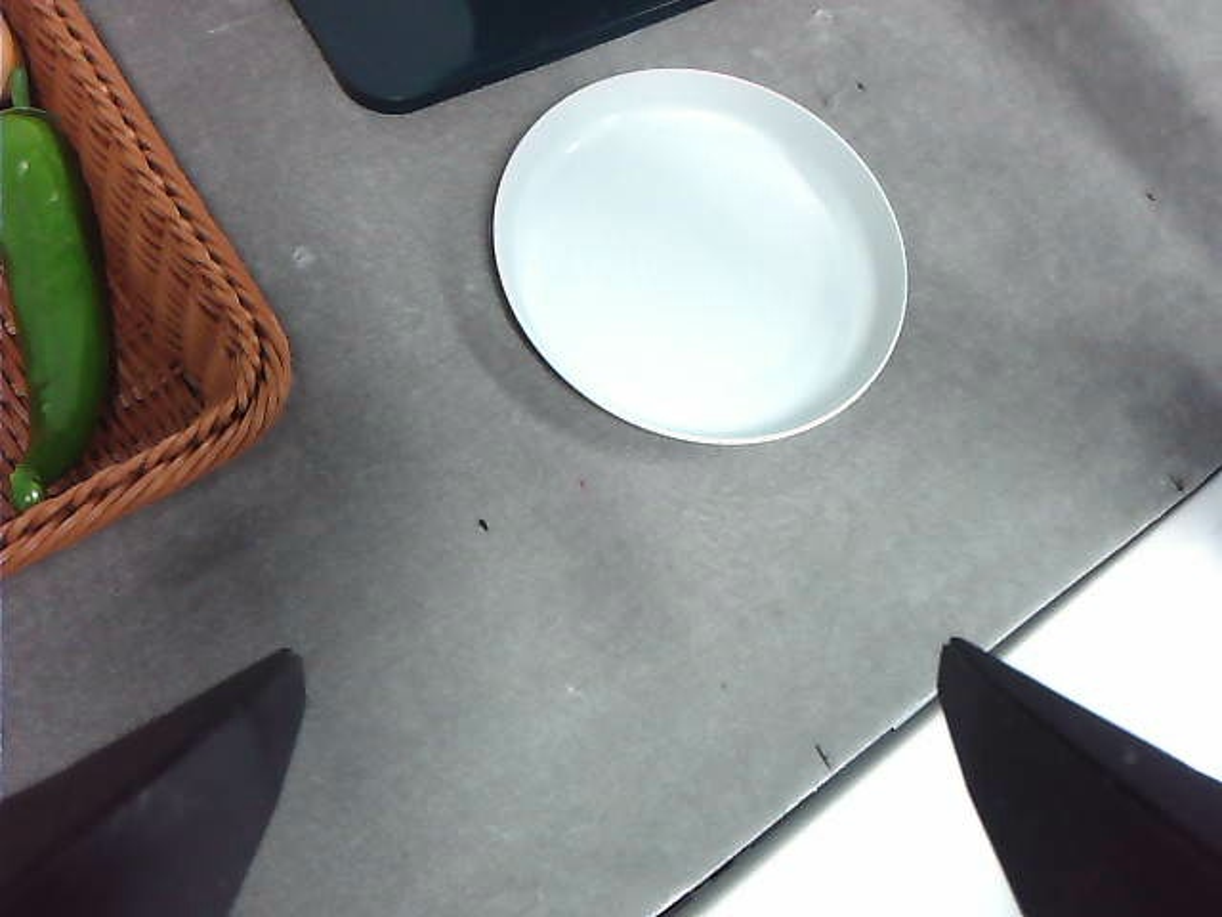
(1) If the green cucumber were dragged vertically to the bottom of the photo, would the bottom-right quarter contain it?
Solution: no
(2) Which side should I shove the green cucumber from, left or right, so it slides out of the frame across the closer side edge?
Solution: right
